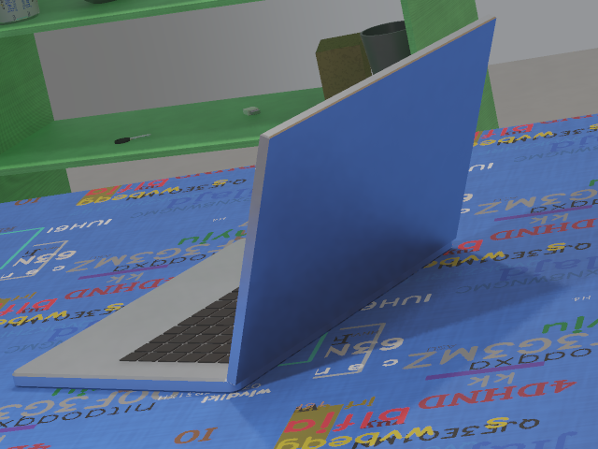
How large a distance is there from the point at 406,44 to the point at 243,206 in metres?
0.993

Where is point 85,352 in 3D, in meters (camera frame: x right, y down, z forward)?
(-0.167, 0.100, 1.836)

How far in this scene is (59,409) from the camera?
1.751 m

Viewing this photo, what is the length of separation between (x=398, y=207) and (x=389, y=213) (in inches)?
0.55

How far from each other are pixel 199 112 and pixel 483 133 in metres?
1.205

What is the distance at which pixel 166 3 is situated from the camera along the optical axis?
323.5cm

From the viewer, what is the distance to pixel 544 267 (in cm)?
184.2

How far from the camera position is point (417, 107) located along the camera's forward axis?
1790mm

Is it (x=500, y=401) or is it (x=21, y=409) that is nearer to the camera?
(x=500, y=401)

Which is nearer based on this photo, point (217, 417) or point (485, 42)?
point (217, 417)

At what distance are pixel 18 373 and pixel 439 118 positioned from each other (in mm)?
383

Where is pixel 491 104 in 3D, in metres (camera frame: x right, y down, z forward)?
(0.277, -0.172, 3.370)

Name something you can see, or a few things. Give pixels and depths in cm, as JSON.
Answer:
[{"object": "laptop", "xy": [307, 237], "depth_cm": 171.0}]

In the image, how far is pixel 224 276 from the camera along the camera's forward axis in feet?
6.440

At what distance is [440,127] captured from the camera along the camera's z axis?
1.840m

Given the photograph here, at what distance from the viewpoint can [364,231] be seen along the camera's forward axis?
179.0 centimetres

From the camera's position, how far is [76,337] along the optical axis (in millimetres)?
1881

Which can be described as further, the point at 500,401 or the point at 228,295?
the point at 228,295
